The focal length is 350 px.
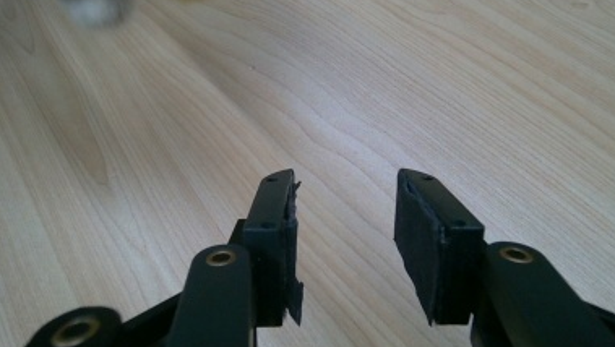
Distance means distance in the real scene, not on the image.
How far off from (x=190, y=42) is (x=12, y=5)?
16.4 centimetres

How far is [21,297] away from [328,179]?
165 millimetres

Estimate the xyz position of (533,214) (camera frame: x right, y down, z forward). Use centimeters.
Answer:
(11.1, 2.0, 16.9)

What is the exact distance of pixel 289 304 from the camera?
81 mm

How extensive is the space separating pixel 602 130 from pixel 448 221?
6.87 inches

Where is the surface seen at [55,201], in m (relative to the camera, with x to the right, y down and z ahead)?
(-0.141, 0.016, 0.199)

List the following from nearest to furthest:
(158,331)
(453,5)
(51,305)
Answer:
(158,331) → (51,305) → (453,5)

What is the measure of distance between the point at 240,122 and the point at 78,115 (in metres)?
0.107

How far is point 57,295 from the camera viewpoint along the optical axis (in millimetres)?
175

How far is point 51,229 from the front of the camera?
19.2cm

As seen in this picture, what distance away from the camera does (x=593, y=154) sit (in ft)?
0.590

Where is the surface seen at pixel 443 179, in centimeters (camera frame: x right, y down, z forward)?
(7.1, 0.3, 18.2)

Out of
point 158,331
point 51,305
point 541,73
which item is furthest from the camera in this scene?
point 541,73

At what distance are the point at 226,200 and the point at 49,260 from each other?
0.096 meters

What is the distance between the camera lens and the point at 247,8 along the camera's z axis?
25.2cm

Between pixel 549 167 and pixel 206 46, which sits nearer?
pixel 549 167

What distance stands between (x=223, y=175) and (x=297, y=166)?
0.136ft

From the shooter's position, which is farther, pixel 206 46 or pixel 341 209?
pixel 206 46

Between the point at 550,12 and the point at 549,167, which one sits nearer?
the point at 549,167

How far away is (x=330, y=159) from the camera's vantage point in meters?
0.193

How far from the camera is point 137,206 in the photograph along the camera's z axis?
19.2 centimetres

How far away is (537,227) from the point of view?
0.546ft

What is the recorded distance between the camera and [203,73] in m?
0.229
